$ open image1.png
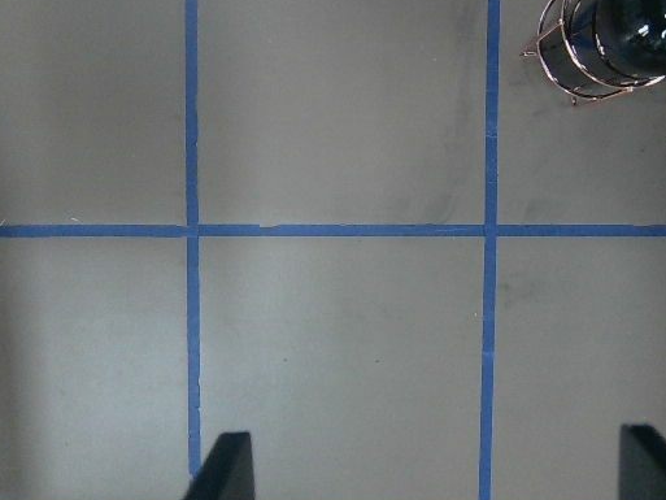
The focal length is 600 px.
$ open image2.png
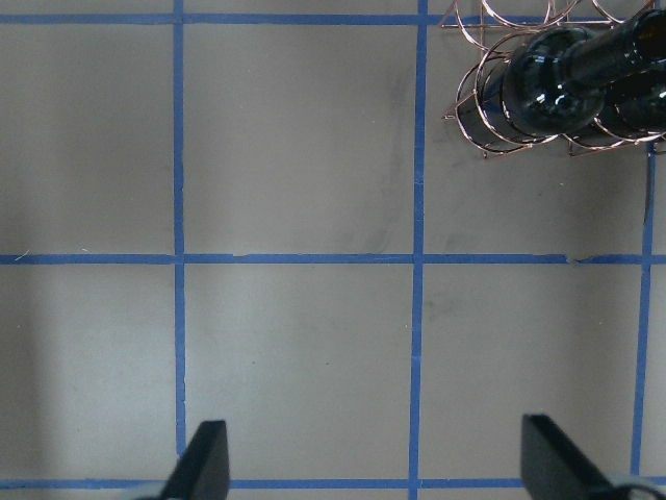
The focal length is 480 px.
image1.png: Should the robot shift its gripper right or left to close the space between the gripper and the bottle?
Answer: right
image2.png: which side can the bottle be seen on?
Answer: right
